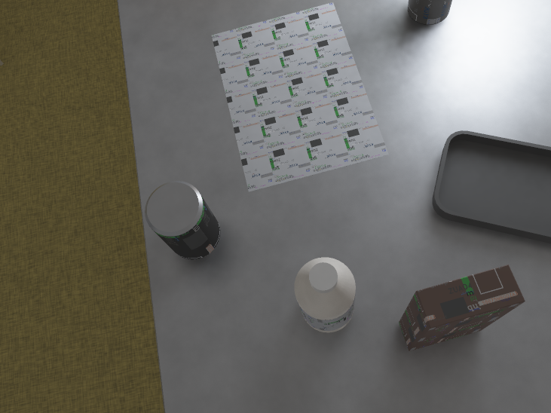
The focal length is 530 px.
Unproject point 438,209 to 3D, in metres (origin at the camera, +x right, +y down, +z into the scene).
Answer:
(0.219, 0.004, 0.717)

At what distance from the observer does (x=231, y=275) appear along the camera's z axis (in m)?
0.73

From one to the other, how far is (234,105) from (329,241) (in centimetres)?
26.7

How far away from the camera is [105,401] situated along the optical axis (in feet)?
5.14

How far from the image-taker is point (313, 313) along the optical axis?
58.9 cm

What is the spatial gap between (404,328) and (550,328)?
0.18m

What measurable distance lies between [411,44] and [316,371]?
518 millimetres

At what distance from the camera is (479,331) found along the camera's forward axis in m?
0.66

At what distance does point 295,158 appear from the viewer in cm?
78.6

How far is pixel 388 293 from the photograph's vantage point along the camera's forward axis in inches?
27.44

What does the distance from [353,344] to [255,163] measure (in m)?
0.29

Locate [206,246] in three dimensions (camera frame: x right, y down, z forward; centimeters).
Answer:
(-9.3, 5.4, 71.8)

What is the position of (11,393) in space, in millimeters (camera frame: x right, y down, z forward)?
(-794, 563, 1609)

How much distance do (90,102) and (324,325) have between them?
1.62 meters

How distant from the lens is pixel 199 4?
3.013ft

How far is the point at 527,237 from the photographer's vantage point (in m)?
0.70

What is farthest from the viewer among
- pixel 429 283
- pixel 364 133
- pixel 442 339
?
pixel 364 133

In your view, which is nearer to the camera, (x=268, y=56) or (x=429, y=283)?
(x=429, y=283)

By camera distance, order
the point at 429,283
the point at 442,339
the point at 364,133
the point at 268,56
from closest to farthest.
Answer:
the point at 442,339 → the point at 429,283 → the point at 364,133 → the point at 268,56

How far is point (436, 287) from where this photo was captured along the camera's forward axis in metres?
0.52

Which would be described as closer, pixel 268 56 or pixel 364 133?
pixel 364 133

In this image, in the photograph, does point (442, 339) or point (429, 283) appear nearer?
point (442, 339)

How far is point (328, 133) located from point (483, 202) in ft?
0.79
